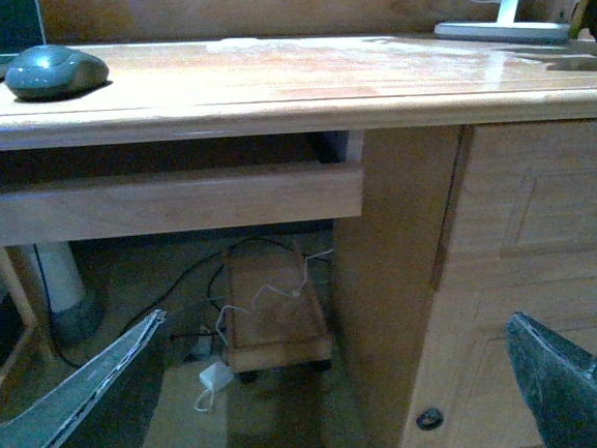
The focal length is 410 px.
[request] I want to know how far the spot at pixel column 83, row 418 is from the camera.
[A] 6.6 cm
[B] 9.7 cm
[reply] A
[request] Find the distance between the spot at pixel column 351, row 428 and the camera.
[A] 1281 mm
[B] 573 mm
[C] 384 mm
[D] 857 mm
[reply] D
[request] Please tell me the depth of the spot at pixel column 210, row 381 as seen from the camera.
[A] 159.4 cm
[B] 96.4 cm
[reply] B
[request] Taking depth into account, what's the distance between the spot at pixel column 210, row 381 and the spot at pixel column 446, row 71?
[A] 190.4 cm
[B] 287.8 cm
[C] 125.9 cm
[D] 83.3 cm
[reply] D
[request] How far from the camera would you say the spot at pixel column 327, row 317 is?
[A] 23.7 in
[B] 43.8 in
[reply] B
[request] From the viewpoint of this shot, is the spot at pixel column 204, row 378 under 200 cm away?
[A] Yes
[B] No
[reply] A
